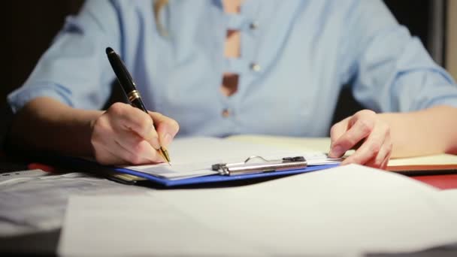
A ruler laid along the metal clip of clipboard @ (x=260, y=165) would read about 9.2 centimeters.
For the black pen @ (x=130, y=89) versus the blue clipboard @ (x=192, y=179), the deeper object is the black pen.
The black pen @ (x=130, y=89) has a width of 1.3 centimeters.
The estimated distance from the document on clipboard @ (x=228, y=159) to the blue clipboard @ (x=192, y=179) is 10.5 centimeters.
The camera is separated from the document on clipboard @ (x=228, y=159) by 87.0 centimeters.
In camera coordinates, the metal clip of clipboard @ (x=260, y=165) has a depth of 80.2 centimeters.
